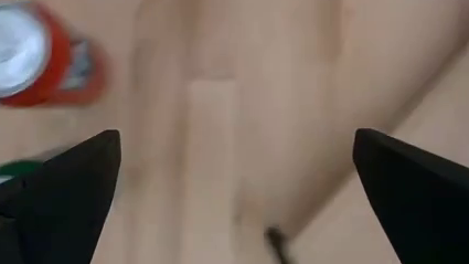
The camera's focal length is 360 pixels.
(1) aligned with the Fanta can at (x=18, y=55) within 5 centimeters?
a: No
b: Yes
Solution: a: No
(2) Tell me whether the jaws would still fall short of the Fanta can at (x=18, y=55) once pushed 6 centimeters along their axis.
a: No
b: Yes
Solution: b: Yes
